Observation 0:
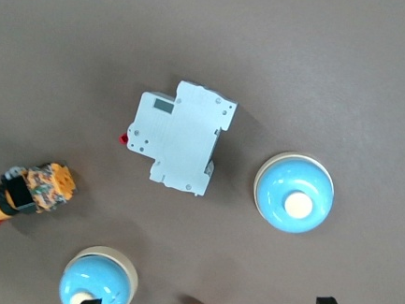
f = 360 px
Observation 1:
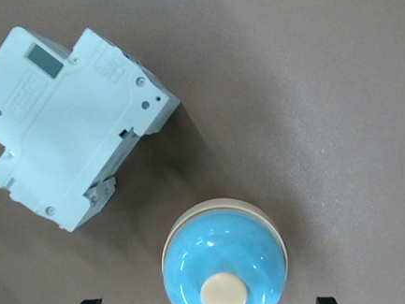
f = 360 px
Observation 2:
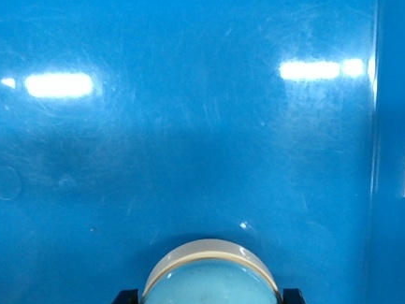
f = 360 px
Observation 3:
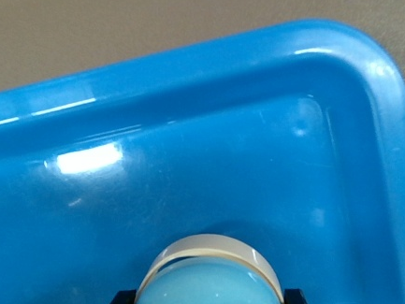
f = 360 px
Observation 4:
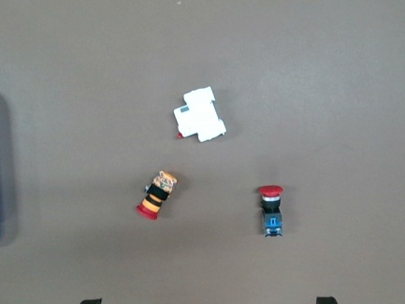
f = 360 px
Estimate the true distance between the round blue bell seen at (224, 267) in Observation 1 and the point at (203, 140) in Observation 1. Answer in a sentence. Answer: The point at (203, 140) in Observation 1 lies at a distance from the round blue bell seen at (224, 267) in Observation 1 of about 65mm.
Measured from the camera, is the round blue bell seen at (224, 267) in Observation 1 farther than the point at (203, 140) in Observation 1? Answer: No
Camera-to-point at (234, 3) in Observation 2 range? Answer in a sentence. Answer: The distance from the camera to the point at (234, 3) in Observation 2 is 162mm.
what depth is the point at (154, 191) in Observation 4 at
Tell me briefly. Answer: The depth of the point at (154, 191) in Observation 4 is 583mm.
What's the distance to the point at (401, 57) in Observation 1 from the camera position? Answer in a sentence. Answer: The camera sees the point at (401, 57) in Observation 1 at a depth of 173mm.
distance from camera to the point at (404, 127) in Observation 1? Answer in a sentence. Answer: The z-distance from the camera to the point at (404, 127) in Observation 1 is 176mm.
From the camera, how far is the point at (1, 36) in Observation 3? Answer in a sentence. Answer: The point at (1, 36) in Observation 3 is at a depth of 181mm.
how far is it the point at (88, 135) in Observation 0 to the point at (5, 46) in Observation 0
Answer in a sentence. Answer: From the point at (88, 135) in Observation 0 to the point at (5, 46) in Observation 0 it is 95mm.
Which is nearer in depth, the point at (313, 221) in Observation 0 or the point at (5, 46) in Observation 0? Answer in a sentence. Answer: In the depth comparison of the point at (313, 221) in Observation 0 and the point at (5, 46) in Observation 0, the closer one is the point at (313, 221) in Observation 0.
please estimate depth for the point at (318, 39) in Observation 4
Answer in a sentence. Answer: From where the picture was taken, the point at (318, 39) in Observation 4 is about 569mm away.
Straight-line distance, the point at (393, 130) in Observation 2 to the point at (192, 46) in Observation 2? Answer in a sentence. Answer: The vector from the point at (393, 130) in Observation 2 to the point at (192, 46) in Observation 2 has a length of 95mm.
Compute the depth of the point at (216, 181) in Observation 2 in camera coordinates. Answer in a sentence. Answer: The point at (216, 181) in Observation 2 lies at roughly 170mm from the camera.
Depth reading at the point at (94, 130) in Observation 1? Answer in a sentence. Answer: From the lens, the point at (94, 130) in Observation 1 is about 153mm away.
